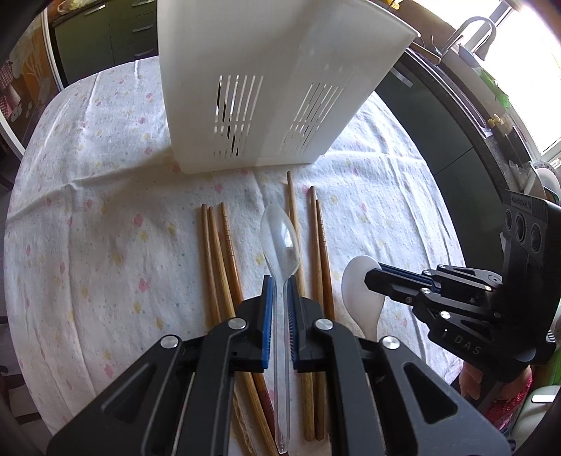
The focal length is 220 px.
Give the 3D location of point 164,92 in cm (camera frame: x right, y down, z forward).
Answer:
(-6.0, -7.3, 8.5)

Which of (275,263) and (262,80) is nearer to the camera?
(262,80)

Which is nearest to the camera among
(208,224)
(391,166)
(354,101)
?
(354,101)

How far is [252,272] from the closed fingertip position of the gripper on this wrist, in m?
0.030

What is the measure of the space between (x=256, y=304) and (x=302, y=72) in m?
0.122

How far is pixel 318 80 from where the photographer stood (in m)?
0.102

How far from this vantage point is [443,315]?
0.090m

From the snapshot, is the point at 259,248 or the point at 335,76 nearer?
the point at 335,76

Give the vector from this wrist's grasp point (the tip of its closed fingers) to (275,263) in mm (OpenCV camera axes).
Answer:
(-2, -12, 13)

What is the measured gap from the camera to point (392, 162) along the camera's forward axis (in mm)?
241

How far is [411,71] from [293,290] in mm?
658

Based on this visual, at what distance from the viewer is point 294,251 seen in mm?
148

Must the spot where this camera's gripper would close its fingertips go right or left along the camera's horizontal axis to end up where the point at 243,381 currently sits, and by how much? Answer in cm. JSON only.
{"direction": "left", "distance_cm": 2.5}

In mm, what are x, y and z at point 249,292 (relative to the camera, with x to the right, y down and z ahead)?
(-21, 44, 149)

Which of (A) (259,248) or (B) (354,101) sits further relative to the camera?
(A) (259,248)

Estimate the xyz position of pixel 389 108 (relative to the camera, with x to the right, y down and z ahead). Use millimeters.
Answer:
(338, -370, 519)

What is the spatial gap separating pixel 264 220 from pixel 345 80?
0.112m

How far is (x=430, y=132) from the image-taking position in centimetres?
44.4

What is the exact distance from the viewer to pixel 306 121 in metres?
0.138

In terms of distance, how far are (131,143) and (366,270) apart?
0.776 ft

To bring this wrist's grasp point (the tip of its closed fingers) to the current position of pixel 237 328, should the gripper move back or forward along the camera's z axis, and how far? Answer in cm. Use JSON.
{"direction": "back", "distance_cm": 5.4}

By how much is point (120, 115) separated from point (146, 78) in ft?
0.262

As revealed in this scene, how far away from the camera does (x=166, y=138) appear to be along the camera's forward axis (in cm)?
17.0

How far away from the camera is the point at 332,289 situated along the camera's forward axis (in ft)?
0.546

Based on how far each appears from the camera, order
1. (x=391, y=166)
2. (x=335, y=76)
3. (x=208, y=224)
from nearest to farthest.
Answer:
(x=335, y=76), (x=208, y=224), (x=391, y=166)

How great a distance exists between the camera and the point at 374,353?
0.065m

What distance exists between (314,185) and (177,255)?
0.431ft
